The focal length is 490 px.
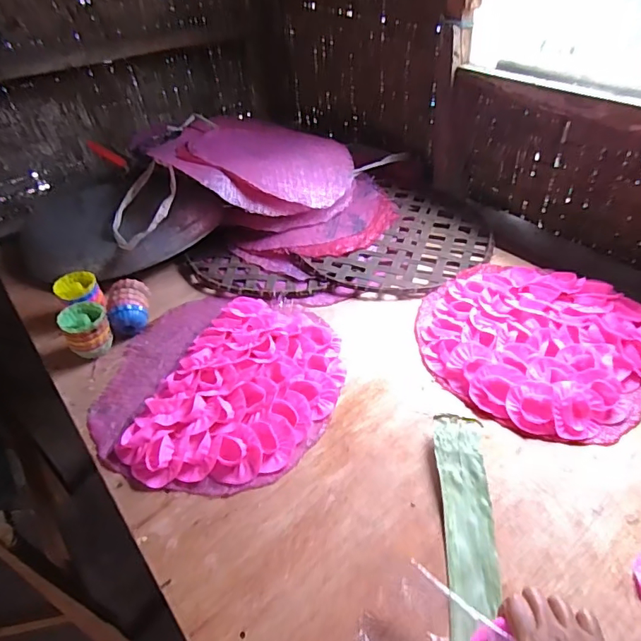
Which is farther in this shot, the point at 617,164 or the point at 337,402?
the point at 617,164

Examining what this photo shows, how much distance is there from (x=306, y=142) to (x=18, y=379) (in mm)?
1011

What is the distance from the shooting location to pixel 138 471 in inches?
22.78

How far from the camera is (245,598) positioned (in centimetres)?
47.7

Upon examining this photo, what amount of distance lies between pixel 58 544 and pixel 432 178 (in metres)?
1.190

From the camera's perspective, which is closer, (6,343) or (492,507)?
(492,507)

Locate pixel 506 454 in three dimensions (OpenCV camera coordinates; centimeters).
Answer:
(22.5, 16.2, 58.7)

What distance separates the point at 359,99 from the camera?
49.24 inches

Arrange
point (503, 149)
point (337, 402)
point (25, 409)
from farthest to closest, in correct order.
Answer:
point (25, 409), point (503, 149), point (337, 402)

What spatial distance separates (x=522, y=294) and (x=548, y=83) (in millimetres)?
362

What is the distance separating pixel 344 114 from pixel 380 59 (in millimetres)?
215

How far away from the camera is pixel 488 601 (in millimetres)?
468

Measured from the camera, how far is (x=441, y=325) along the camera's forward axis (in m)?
0.730

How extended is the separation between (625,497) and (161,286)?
0.737 metres

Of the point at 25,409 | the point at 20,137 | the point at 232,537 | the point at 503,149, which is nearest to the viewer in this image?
the point at 232,537

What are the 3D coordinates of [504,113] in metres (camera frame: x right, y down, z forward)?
(0.365, -0.411, 0.963)

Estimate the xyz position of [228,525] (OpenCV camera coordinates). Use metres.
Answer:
(-0.101, 0.225, 0.534)

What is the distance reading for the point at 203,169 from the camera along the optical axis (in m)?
0.839

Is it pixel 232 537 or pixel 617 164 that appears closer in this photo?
pixel 232 537

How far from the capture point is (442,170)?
1.004m

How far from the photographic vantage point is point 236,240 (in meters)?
0.918

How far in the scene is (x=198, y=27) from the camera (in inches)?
53.01

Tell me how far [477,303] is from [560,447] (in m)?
0.245
